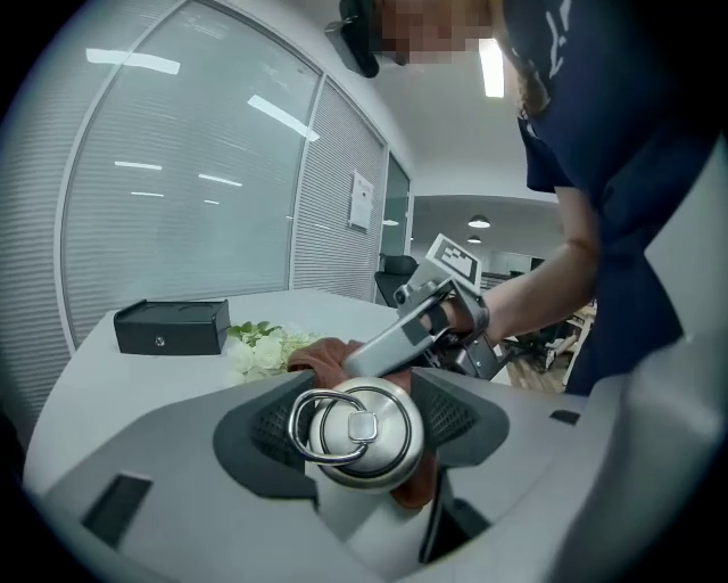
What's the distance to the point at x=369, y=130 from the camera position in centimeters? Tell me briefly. 137.2 cm.
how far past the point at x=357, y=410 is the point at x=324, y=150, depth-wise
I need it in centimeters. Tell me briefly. Just about 93.5 cm.
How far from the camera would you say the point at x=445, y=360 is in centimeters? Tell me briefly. That's 16.0 cm.
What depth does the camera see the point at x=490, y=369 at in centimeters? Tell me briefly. The camera is 14.0 cm from the point at x=490, y=369.
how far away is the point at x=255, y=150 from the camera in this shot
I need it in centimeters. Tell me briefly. Looks like 64.0 cm.
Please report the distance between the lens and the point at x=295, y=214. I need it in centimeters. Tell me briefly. Around 92.3 cm.
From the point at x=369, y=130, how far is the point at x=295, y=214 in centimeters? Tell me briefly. Roughly 132.9 cm.
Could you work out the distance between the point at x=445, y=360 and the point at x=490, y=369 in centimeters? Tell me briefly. Estimated: 4.8 cm.
